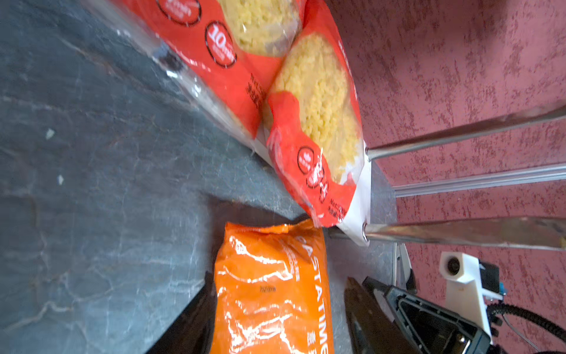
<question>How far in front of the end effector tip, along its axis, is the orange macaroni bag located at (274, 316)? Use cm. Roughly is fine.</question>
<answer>It's 5 cm.</answer>
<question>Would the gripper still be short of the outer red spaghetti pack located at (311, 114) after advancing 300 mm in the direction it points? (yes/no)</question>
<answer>No</answer>
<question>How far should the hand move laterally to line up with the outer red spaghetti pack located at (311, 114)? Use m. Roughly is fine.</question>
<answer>My estimate is 0.03 m right.</answer>
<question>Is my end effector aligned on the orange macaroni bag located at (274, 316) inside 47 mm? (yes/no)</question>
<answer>No</answer>
